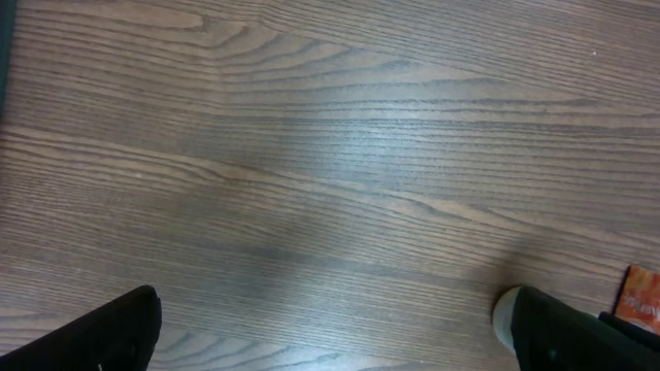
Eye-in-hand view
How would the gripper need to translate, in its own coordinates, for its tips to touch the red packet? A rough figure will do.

right: 0.29 m, down: 0.17 m, forward: 0.16 m

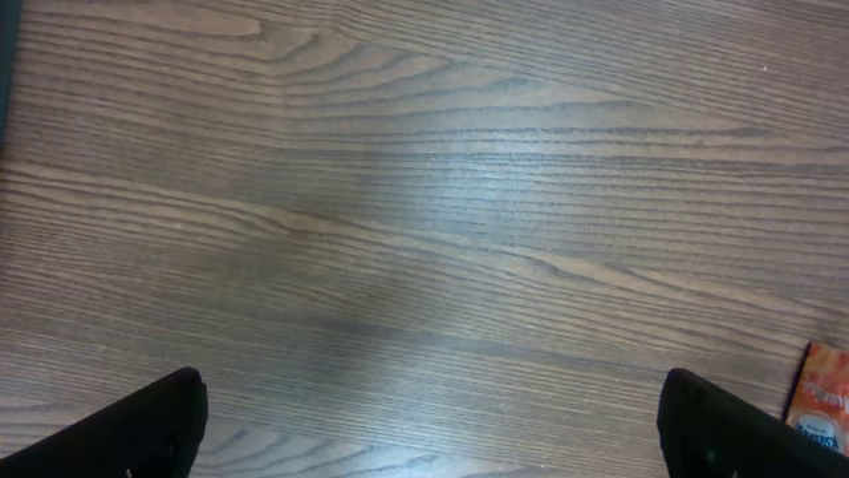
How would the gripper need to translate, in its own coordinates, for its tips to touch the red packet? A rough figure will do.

right: 0.29 m, down: 0.18 m, forward: 0.16 m

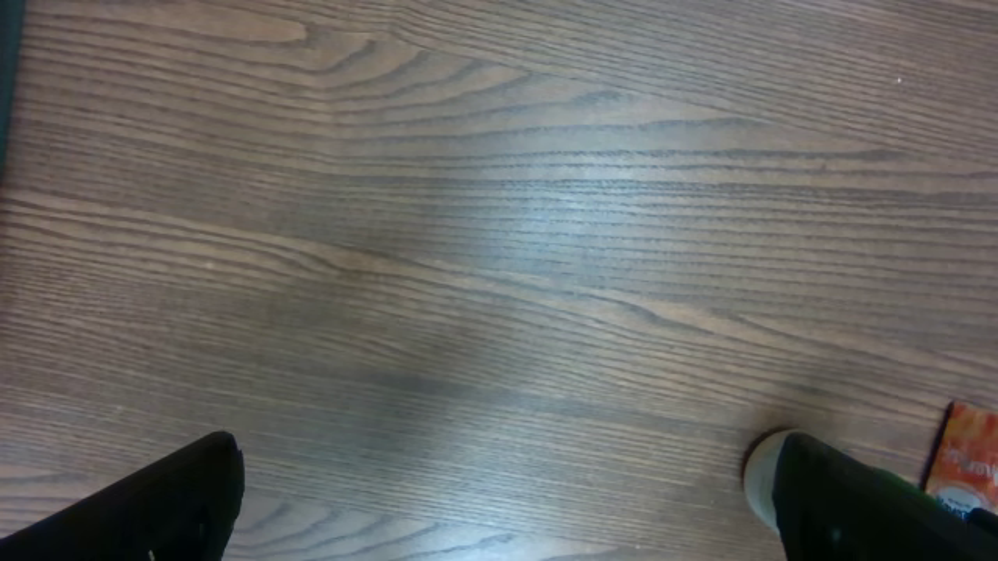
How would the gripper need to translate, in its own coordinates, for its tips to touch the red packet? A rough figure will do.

right: 0.29 m, down: 0.18 m, forward: 0.16 m

